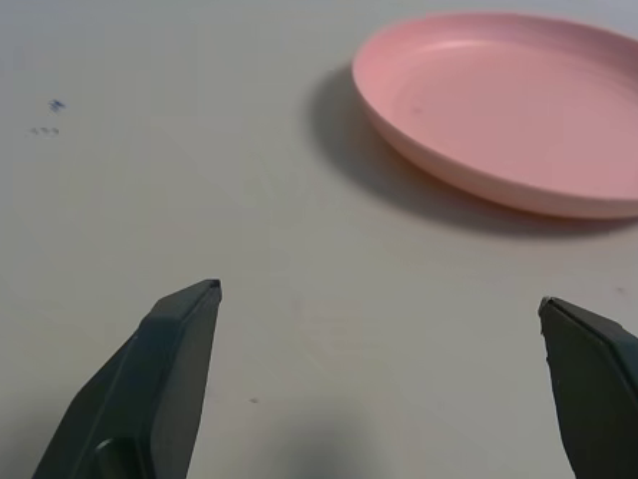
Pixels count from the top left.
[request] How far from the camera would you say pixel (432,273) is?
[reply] 23 centimeters
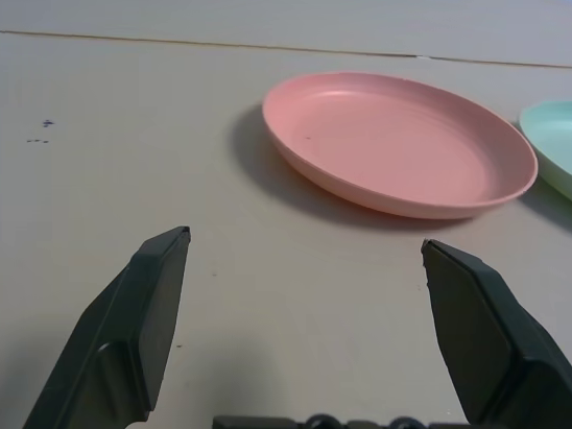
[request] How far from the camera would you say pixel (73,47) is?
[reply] 41 centimeters
